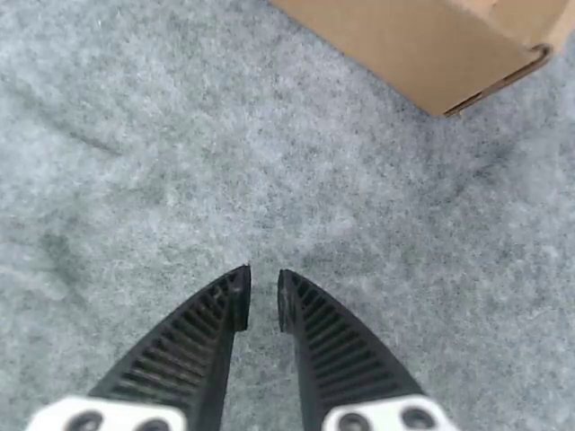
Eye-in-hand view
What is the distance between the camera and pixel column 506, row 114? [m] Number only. 0.157
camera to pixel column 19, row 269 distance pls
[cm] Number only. 13.0
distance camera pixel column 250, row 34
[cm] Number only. 14.9
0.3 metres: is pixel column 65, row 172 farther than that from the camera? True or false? False
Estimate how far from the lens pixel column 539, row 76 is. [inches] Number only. 6.3
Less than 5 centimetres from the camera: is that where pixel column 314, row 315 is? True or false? False
